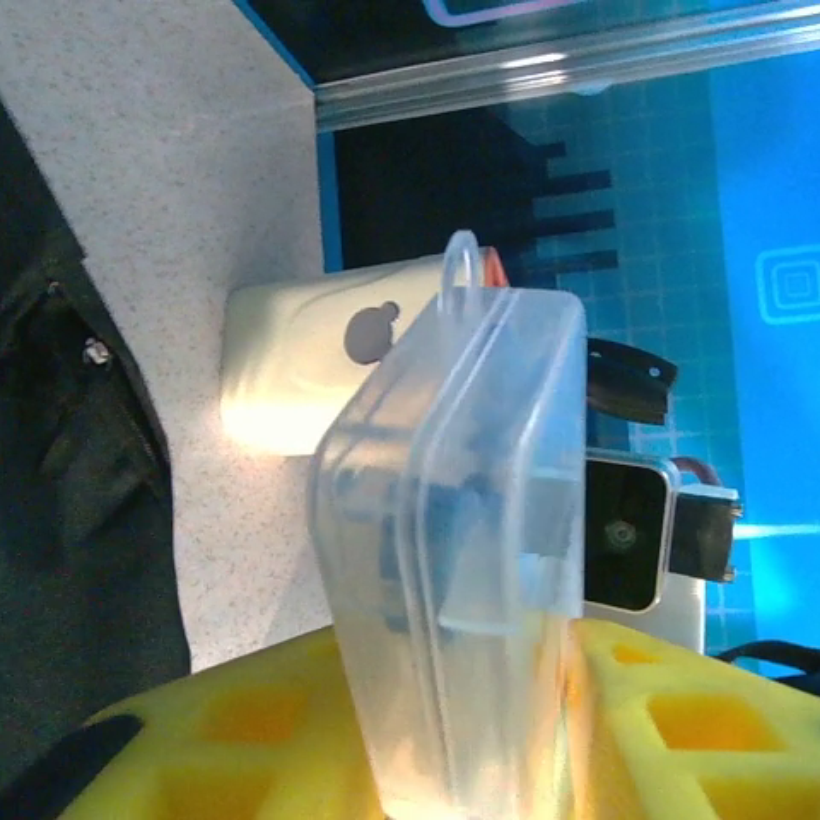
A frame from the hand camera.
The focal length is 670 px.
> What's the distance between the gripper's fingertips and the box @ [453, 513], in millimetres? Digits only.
48
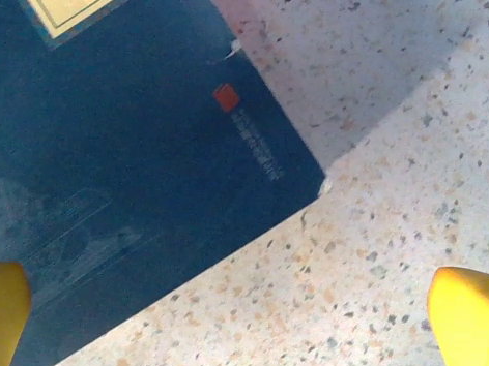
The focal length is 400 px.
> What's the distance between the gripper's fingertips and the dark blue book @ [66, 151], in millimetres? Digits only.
57
